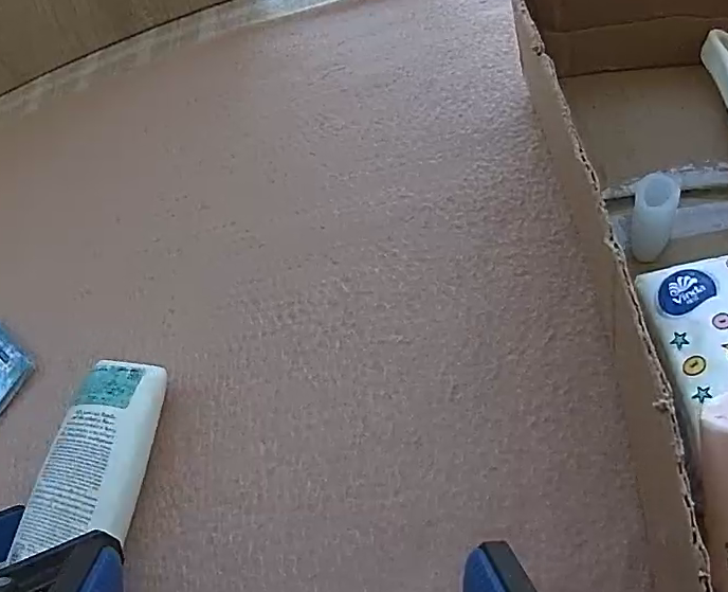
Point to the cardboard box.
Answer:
[584,199]

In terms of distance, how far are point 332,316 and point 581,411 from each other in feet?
0.328

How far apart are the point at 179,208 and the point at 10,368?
0.372 feet

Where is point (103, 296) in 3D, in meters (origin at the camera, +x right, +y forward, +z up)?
(-0.123, 0.292, 0.002)

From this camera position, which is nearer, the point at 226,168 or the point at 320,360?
the point at 320,360

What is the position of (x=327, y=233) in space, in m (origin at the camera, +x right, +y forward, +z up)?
(-0.015, 0.274, 0.026)

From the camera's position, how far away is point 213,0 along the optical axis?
0.418 meters

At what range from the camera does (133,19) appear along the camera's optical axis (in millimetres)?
422

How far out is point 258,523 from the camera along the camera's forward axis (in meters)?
0.212

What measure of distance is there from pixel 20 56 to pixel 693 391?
490mm

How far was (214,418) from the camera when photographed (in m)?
0.239

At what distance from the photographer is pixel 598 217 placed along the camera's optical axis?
0.173 metres

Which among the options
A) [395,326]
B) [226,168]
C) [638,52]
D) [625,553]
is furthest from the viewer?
[226,168]

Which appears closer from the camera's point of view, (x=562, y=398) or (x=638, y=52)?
(x=562, y=398)

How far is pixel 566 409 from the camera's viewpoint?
0.207 metres

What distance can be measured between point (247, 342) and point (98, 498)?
84mm

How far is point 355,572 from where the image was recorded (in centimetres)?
19.5

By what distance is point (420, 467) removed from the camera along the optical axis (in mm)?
209
